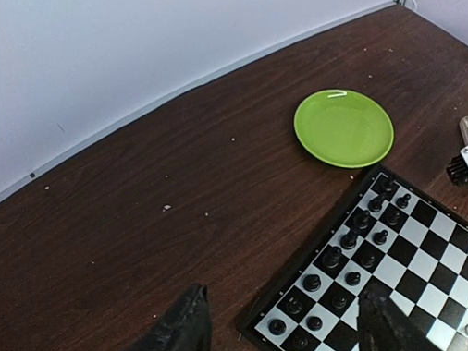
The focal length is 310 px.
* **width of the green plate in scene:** 14.9 cm
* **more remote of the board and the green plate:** the green plate
